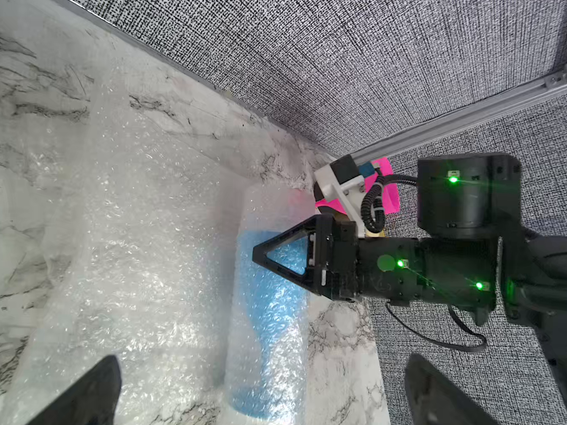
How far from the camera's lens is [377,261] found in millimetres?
257

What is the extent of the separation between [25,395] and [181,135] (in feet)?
0.875

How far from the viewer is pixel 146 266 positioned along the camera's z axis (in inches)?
10.57

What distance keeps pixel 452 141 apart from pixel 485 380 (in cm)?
48.9

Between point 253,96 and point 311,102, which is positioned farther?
point 311,102

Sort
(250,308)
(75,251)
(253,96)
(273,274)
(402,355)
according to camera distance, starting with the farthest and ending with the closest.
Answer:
1. (402,355)
2. (253,96)
3. (273,274)
4. (250,308)
5. (75,251)

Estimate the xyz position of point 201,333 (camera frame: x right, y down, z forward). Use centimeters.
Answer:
(-9.1, 12.4, 30.4)

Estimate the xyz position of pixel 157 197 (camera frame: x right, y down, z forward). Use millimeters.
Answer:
(-137, -15, 294)

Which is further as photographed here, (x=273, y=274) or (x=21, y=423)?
(x=273, y=274)

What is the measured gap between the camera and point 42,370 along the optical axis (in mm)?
188

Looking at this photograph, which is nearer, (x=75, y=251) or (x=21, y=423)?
(x=21, y=423)

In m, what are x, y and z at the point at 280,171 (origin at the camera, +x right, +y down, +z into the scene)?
(-0.006, -0.069, 0.514)

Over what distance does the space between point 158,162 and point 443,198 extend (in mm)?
274

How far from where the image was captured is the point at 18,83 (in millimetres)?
209

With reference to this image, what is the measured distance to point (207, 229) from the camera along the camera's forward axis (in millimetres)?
343

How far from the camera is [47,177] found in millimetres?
214

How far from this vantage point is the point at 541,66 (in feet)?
1.878

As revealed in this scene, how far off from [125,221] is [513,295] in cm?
31.8

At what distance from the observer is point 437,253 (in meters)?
0.242

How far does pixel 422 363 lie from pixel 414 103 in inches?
24.95

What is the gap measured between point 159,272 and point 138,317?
0.044m

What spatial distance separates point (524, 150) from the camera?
2.083 feet

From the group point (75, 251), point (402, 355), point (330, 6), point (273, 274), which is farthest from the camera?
point (402, 355)
